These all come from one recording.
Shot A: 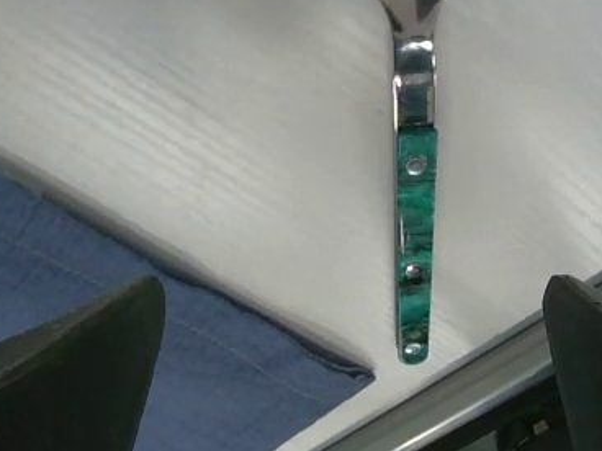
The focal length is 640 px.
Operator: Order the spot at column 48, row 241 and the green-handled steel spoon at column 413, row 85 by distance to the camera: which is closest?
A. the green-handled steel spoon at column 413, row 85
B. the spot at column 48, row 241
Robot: A
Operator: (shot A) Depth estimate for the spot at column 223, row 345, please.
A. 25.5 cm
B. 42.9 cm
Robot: A
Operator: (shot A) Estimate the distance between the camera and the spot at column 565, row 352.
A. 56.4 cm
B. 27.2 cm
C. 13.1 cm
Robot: C
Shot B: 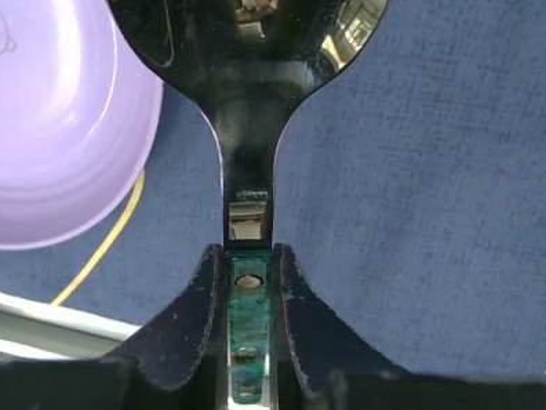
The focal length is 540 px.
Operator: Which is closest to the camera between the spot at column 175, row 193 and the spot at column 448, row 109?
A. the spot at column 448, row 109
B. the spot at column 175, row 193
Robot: A
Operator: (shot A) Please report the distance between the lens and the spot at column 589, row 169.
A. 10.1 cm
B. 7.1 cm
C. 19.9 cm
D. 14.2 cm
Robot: C
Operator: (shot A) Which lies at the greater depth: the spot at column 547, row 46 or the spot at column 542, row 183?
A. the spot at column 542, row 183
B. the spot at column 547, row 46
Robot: A
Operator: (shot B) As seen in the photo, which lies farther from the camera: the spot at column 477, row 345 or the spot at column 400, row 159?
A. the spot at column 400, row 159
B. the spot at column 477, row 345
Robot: B
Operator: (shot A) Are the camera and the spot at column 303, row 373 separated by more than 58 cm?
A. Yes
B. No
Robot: B
